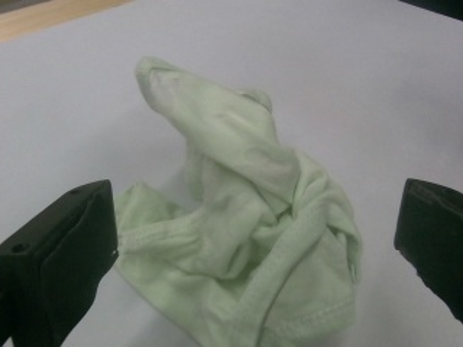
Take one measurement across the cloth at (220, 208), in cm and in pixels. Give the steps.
Actual size ~ 12.0 cm
Edge pixels: (125, 193), (358, 231)
Size in the image = sqrt((358 - 125)**2 + (231 - 193)**2) = 236 px
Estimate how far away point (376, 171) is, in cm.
20.5
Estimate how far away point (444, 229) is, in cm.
7.5
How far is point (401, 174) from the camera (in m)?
0.205
